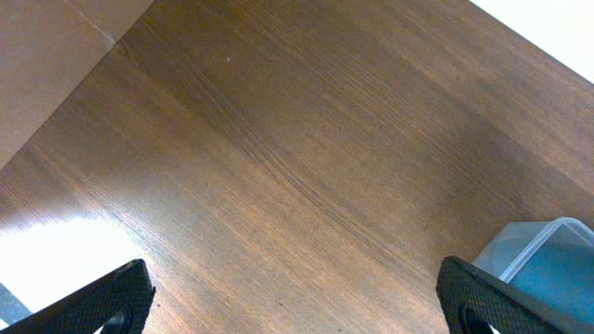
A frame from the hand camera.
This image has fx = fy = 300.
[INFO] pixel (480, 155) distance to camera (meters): 0.45
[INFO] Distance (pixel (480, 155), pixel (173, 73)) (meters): 0.50
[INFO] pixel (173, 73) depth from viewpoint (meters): 0.49
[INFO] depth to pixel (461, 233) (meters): 0.44
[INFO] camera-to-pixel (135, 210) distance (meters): 0.46
